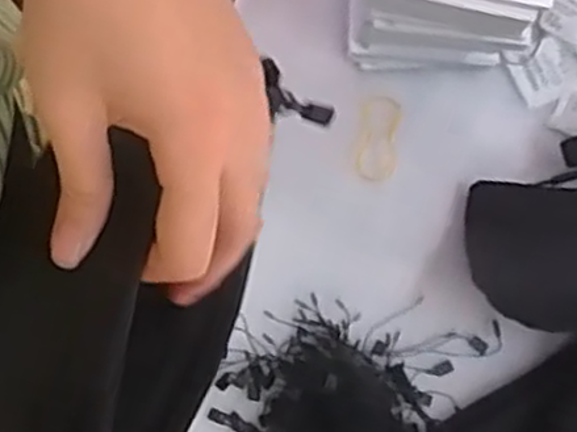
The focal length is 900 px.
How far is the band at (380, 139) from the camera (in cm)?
56.1
